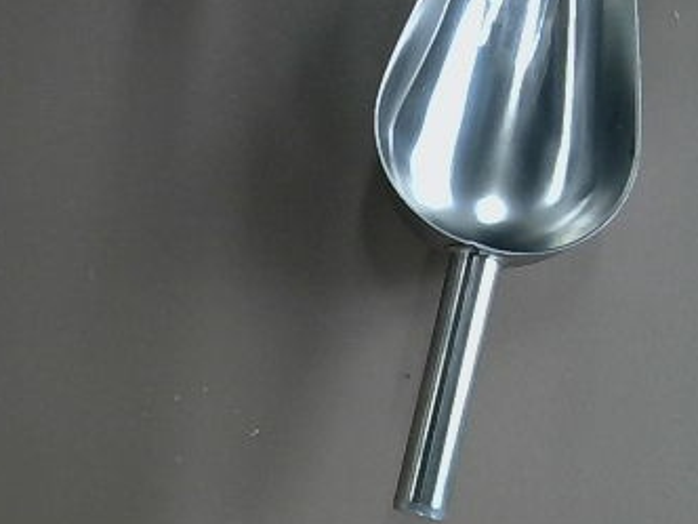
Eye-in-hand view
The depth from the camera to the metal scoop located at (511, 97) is 38 cm.
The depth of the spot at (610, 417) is 39 cm.
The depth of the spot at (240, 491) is 37 cm.
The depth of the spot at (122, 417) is 37 cm.
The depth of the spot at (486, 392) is 38 cm.
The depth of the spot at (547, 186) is 37 cm.
